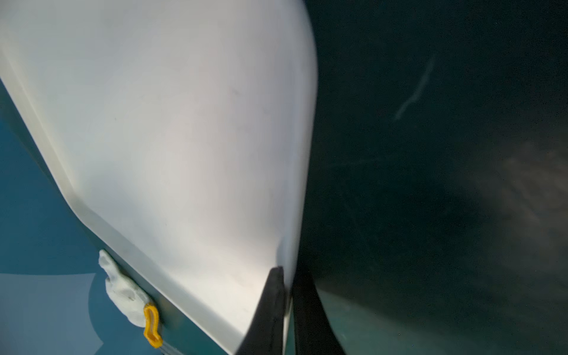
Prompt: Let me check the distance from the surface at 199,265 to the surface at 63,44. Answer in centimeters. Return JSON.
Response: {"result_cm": 15.3}

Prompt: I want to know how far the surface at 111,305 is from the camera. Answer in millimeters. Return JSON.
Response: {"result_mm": 418}

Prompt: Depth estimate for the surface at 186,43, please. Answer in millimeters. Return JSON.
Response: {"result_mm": 70}

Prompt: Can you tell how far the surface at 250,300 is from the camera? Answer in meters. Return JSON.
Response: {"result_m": 0.126}

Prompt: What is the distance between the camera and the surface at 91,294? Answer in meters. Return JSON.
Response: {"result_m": 0.397}

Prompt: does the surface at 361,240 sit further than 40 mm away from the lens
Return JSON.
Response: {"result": true}

